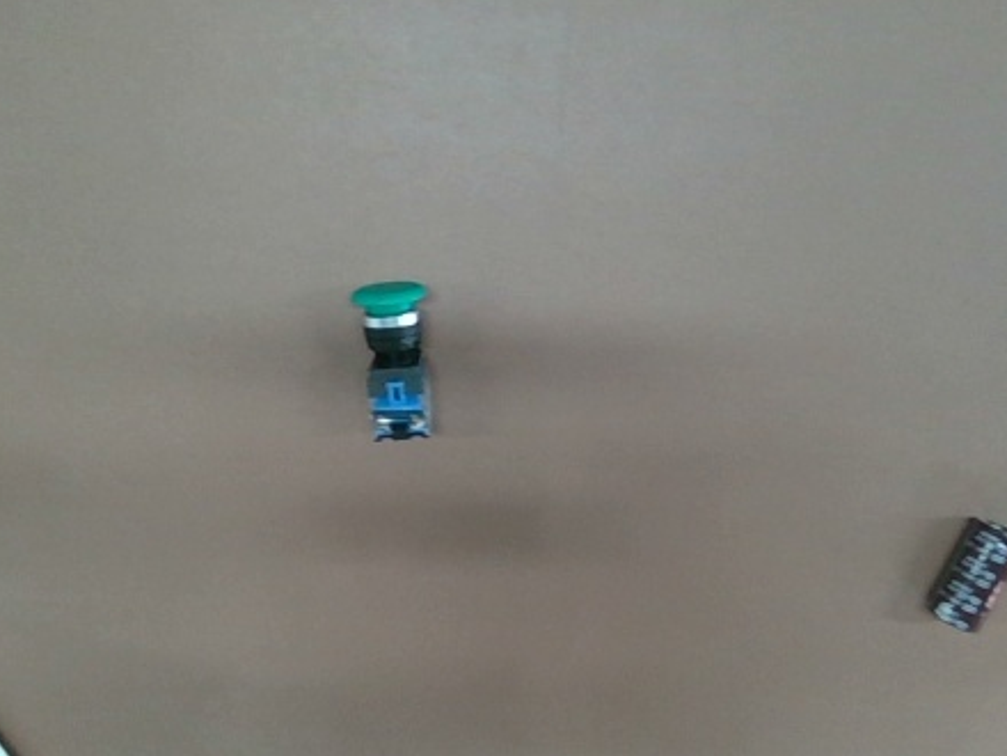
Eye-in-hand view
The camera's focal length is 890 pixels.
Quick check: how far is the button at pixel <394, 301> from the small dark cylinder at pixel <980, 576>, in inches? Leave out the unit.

14.3

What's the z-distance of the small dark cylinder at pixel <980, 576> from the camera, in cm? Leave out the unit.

50.1

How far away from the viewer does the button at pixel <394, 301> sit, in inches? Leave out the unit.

17.3

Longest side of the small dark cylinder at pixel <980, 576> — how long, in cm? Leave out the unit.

6.4

